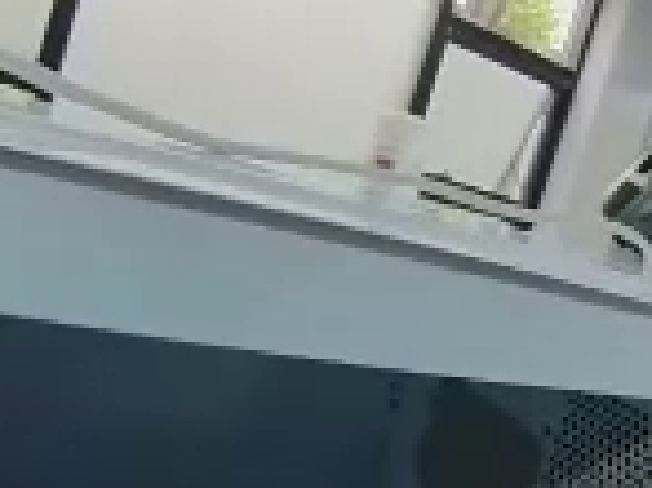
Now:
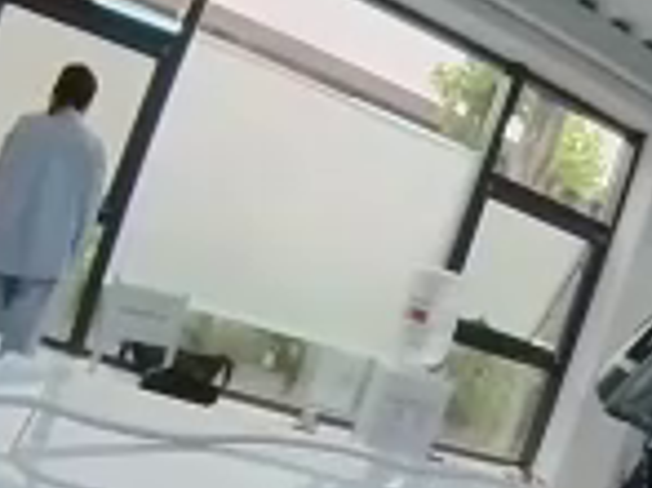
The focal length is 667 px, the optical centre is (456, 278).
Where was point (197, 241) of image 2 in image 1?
[140, 96]
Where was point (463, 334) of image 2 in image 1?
[428, 187]
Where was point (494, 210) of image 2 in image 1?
[454, 55]
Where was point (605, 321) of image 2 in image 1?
[573, 169]
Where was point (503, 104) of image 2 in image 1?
out of view
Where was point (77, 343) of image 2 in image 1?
hidden
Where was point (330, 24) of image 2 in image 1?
out of view
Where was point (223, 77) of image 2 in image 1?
out of view
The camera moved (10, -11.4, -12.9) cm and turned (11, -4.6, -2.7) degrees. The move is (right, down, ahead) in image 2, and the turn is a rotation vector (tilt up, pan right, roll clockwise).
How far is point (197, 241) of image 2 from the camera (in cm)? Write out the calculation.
Same point in image 1: (140, 96)
Lens distortion: too large to triangulate
Depth ≈ 308.8 cm
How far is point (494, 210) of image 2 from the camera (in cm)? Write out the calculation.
Same point in image 1: (454, 55)
Lens distortion: small
Without the rotation = (454, 55) rotated by (-11, 4.6, 2.7) degrees = (514, 191)
Parallax in x = 514 - 494 = 20 px
Pixels from centre = 514 - 456 = 58 px
Depth = (focal length * move right - pixels from centre * move ahead) / parallax = (667 * 10 - 58 * (-12.9)) / 20 = (6670 - (-748.2)) / 20 = 7418.2 / 20 = 370.9 cm
